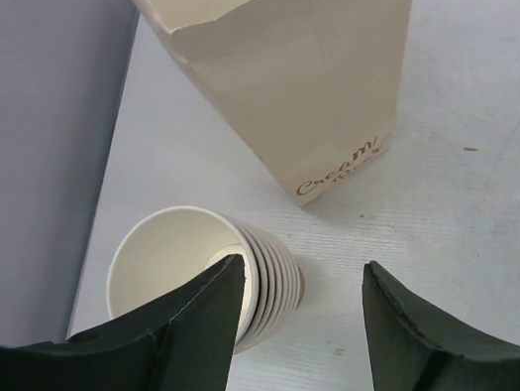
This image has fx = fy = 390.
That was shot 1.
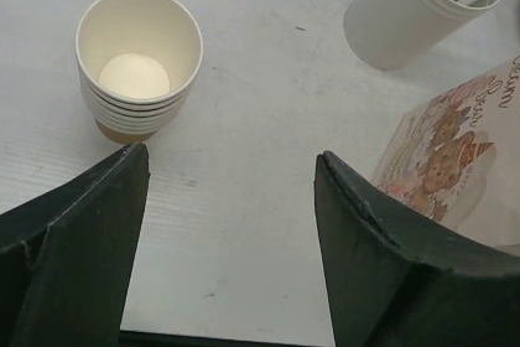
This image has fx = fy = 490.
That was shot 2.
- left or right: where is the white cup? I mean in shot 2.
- right
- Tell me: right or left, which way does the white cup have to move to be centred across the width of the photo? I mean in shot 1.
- right
